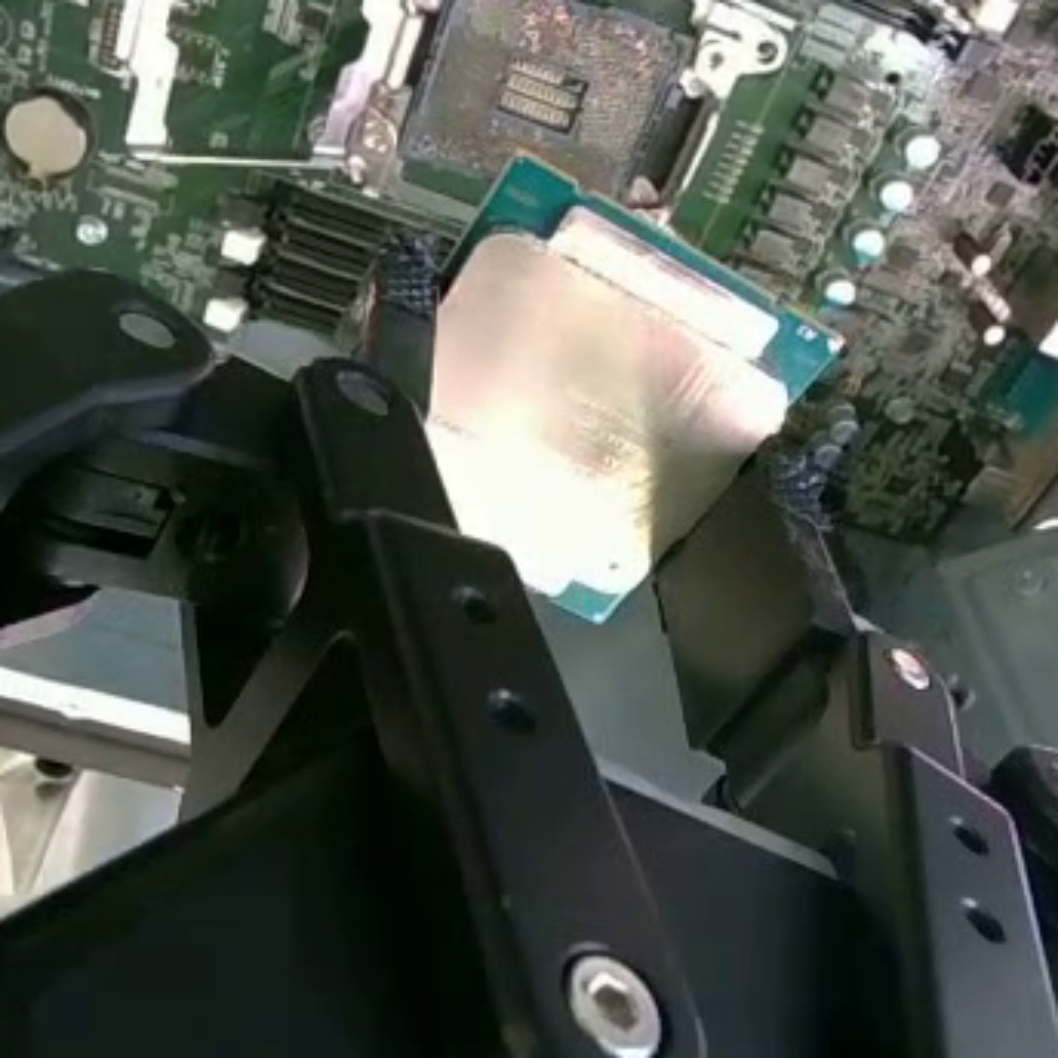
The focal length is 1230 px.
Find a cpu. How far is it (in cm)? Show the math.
Location: (616, 416)
Endpoints: (438, 310), (726, 488)
Apparent span = sqrt((726 - 438)**2 + (488 - 310)**2) = 339 px
Real span ~ 4.2 cm
Depth = focal length * real span / apparent span = 1230 * 4.2 / 339 = 15.2 cm
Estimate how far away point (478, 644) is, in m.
0.08
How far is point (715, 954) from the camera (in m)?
0.08
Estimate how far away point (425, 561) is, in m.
0.09
